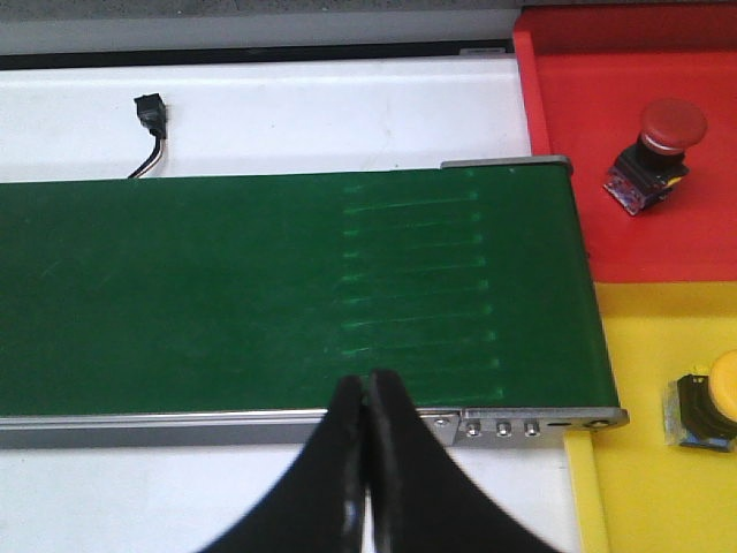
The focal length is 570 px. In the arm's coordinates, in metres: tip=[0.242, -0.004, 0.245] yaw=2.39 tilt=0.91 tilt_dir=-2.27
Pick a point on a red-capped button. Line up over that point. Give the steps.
Red-capped button: at (674, 126)
Where the gripper would land: (409, 526)
Gap right in the image ≈ 0.171 m
Gap up in the image ≈ 0.215 m
Image right, in the arm's axes = (cos(yaw), sin(yaw)) = (cos(2.39), sin(2.39)) = (-0.731, 0.683)
Image up, in the arm's axes = (-sin(yaw), cos(yaw)) = (-0.683, -0.731)
Move = gap right × image right + gap up × image up = 0.171 × (-0.731, 0.683) + 0.215 × (-0.683, -0.731) = (-0.272, -0.040) m
New position = tip + move = (0.242, -0.004) + (-0.272, -0.040) = (-0.030, -0.044) m
Length of the move = √((-0.272)² + (-0.040)²) = 0.275 m
Already lined up (within 0.02 m)? 0.275 ≥ 0.02, so no
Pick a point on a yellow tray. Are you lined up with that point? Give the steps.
Yellow tray: at (648, 494)
Where the gripper would land: (409, 526)
Gap right in the image ≈ 0.131 m
Gap up in the image ≈ 0.021 m
Image right, in the arm's axes = (cos(yaw), sin(yaw)) = (cos(2.39), sin(2.39)) = (-0.731, 0.683)
Image up, in the arm's axes = (-sin(yaw), cos(yaw)) = (-0.683, -0.731)
Move = gap right × image right + gap up × image up = 0.131 × (-0.731, 0.683) + 0.021 × (-0.683, -0.731) = (-0.110, 0.074) m
New position = tip + move = (0.242, -0.004) + (-0.110, 0.074) = (0.132, 0.070) m
Length of the move = √((-0.110)² + 0.074²) = 0.133 m
Lined up (within 0.02 m)? 0.133 ≥ 0.02, so no
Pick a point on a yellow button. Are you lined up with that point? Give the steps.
Yellow button: at (722, 379)
Where the gripper would land: (409, 526)
Gap right in the image ≈ 0.153 m
Gap up in the image ≈ 0.059 m
Image right, in the arm's axes = (cos(yaw), sin(yaw)) = (cos(2.39), sin(2.39)) = (-0.731, 0.683)
Image up, in the arm's axes = (-sin(yaw), cos(yaw)) = (-0.683, -0.731)
Move = gap right × image right + gap up × image up = 0.153 × (-0.731, 0.683) + 0.059 × (-0.683, -0.731) = (-0.152, 0.061) m
New position = tip + move = (0.242, -0.004) + (-0.152, 0.061) = (0.090, 0.057) m
Length of the move = √((-0.152)² + 0.061²) = 0.164 m
Lined up (within 0.02 m)? 0.164 ≥ 0.02, so no
